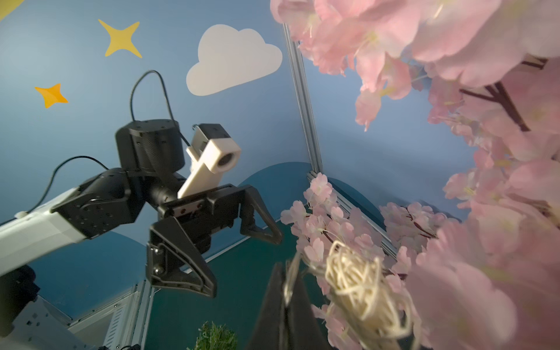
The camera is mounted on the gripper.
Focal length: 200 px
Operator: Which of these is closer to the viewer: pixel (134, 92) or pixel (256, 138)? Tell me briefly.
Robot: Pixel (134, 92) is the nearer one.
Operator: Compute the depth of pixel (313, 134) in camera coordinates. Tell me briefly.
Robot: Somewhere near 74.2cm.
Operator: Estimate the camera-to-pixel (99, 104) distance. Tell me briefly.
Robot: Estimated at 51.7cm.
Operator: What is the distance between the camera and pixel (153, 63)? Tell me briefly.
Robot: Roughly 52.6cm from the viewpoint.
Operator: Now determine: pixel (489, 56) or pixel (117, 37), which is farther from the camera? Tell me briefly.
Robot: Pixel (117, 37) is further.
